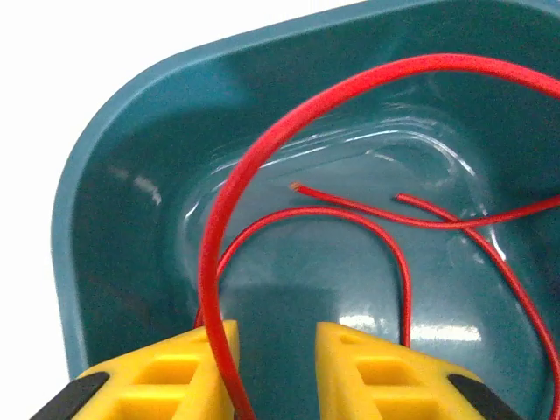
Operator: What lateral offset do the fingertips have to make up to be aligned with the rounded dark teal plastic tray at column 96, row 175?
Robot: Left by 5 centimeters.
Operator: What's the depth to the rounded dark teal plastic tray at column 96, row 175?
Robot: Approx. 9 centimeters.
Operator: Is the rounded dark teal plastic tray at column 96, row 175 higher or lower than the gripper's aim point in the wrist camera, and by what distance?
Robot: Up by 4 centimeters.
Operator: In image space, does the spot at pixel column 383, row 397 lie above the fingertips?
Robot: No.
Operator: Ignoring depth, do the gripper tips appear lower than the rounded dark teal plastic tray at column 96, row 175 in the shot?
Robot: Yes.
